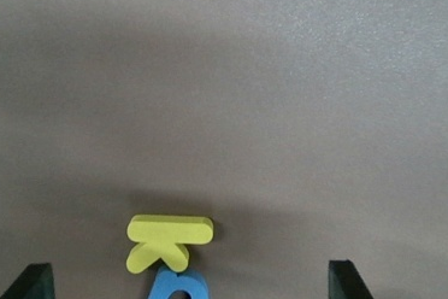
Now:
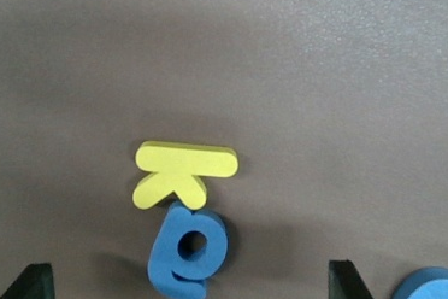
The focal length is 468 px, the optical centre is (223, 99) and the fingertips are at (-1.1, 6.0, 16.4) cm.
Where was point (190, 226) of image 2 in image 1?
[176, 285]
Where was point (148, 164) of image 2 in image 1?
[138, 236]
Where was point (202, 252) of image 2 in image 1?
out of view
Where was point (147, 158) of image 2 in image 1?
[136, 231]
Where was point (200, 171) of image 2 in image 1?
[182, 240]
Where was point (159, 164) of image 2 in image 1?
[147, 235]
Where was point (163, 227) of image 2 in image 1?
[153, 288]
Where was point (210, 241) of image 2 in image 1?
[194, 298]
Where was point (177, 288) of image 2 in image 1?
out of view
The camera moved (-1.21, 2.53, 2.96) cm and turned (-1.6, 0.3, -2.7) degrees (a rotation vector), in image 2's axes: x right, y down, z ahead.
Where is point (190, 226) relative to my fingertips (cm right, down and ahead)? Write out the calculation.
Match in image 1: (176, 285)
Lens distortion: small
With the camera's turn undone = (176, 285) rotated by (1.6, -0.3, 2.7) degrees = (166, 268)
Disparity in y = 268 - 226 = 42 px
Pixels from centre = 268 - 99 = 169 px
Depth = (focal length * move down - pixels from centre * move ahead) / disparity = (468 * 2.53 - 169 * 2.96) / 42 = (1184.04 - 500.24) / 42 = 683.8 / 42 = 16.3 cm
Right of the camera = (x - centre x) * depth / focal length = (190 - 223) * 16.3 / 468 = -1.1 cm
Down from the camera = (y - centre y) * depth / focal length = (226 - 99) * 16.3 / 468 = 4.4 cm
Offset = (right, down, depth) - fingertips = (-1.1, 4.4, 16.3) - (-1.1, 6.0, 16.4) = (0.0, -1.6, -0.1) cm
Would closing now pinch that exact spot? maybe
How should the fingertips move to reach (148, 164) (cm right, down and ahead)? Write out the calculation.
Match in image 1: (138, 236)
Lens distortion: small
With the camera's turn undone = (138, 236) rotated by (1.6, -0.3, 2.7) degrees = (130, 218)
Disparity in y = 218 - 164 = 54 px
Pixels from centre = 218 - 99 = 119 px
Depth = (focal length * move down - pixels from centre * move ahead) / disparity = (468 * 2.53 - 119 * 2.96) / 54 = (1184.04 - 352.24) / 54 = 831.8 / 54 = 15.4 cm
Right of the camera = (x - centre x) * depth / focal length = (148 - 223) * 15.4 / 468 = -2.5 cm
Down from the camera = (y - centre y) * depth / focal length = (164 - 99) * 15.4 / 468 = 2.1 cm
Offset = (right, down, depth) - fingertips = (-2.5, 2.1, 15.4) - (-1.1, 6.0, 16.4) = (-1.4, -3.9, -1.0) cm
Would closing now pinch that exact spot? no
